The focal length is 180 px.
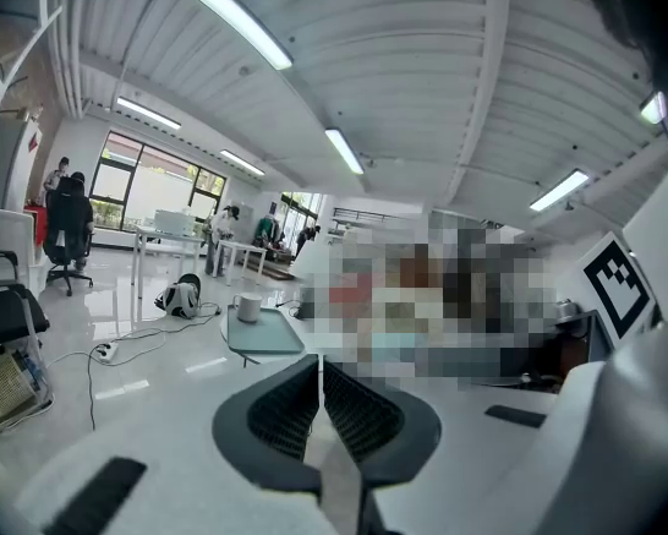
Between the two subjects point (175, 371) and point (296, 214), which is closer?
point (175, 371)

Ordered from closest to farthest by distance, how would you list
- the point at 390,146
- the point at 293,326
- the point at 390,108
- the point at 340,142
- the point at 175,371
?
the point at 293,326 < the point at 175,371 < the point at 390,108 < the point at 340,142 < the point at 390,146

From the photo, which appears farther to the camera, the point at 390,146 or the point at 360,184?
the point at 360,184

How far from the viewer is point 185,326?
1.408 metres

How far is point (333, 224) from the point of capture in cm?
442.0

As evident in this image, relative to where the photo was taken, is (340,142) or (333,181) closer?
(340,142)

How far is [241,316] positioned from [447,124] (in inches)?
113.07

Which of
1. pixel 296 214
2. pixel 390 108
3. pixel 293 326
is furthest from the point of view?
pixel 296 214

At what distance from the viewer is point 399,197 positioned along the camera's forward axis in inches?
166.21

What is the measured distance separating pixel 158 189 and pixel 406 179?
5854 mm

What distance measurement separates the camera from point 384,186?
414.8cm

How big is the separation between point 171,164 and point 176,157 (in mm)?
235

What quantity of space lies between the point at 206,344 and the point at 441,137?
361.6 cm

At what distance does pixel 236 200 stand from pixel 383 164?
417.8 centimetres

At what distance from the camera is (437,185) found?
3386mm

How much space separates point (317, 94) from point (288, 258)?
14.270ft

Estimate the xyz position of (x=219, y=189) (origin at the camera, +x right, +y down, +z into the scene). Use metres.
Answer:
(-3.437, -2.393, 4.761)

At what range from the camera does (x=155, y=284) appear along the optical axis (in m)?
1.942

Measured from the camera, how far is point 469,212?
3568 mm

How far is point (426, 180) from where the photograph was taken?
3352 millimetres

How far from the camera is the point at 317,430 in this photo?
871 millimetres

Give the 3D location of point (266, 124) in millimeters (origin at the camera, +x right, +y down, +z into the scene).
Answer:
(-1117, -2446, 2550)

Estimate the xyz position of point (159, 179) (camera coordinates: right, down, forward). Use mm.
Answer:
(-4266, -2199, 3195)
